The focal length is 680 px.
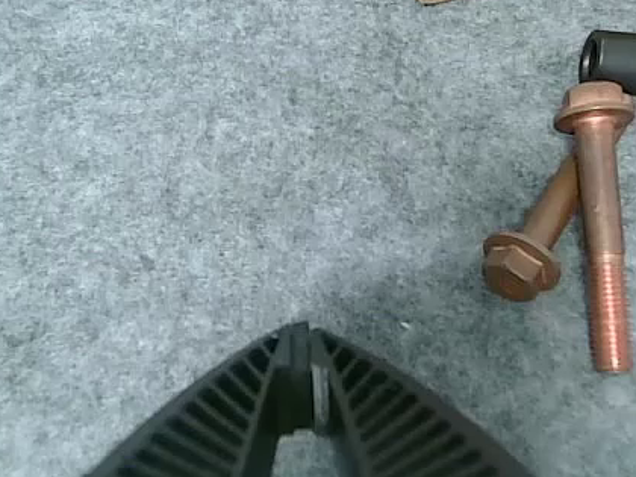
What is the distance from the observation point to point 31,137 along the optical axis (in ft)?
0.650

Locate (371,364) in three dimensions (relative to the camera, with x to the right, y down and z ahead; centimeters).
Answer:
(0.9, 2.1, 11.6)

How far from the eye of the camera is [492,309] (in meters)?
0.179

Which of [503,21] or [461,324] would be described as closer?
[461,324]

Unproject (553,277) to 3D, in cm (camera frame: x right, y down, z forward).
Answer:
(5.9, 1.0, 16.9)

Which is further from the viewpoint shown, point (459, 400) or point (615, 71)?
point (615, 71)

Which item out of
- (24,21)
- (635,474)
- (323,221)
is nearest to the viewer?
(635,474)

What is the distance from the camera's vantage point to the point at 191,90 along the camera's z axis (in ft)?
0.673

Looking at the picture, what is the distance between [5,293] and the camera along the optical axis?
180mm

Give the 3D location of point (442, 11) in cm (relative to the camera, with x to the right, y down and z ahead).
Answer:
(4.0, -7.3, 21.8)

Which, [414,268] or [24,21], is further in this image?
[24,21]

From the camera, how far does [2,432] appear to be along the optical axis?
167mm

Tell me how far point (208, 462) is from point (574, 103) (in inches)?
5.51

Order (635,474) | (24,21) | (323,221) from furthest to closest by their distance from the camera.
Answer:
(24,21) > (323,221) > (635,474)

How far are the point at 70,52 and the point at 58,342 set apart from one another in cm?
9.0

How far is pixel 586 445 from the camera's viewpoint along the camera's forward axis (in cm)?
16.5

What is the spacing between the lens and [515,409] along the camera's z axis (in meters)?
0.168

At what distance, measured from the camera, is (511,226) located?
0.188 metres

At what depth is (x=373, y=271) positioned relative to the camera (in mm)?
183

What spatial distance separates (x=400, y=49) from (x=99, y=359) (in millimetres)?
126

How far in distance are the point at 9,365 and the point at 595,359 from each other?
0.478 ft

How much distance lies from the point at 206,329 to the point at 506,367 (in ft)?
0.253

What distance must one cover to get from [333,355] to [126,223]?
0.090m
